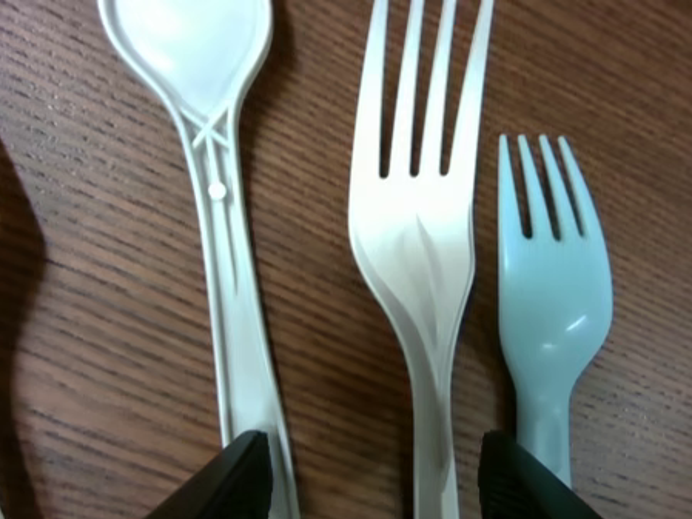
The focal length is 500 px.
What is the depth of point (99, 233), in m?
0.093
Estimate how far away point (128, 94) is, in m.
0.093
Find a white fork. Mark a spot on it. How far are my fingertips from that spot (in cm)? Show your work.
Where the fingertips would meet: pixel (375, 455), depth ≈ 9.5 cm
White fork: pixel (407, 210), depth ≈ 10.2 cm
Forward = object depth - fingertip depth = 10.2 - 9.5 = 0.7 cm
Right of the fingertips ≈ 0.7 cm
Down from the fingertips ≈ -4.8 cm
Distance = √(forward² + right² + down²) = √(0.7² + 0.7² + (-4.8)²) = 4.9 cm
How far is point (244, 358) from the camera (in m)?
0.099
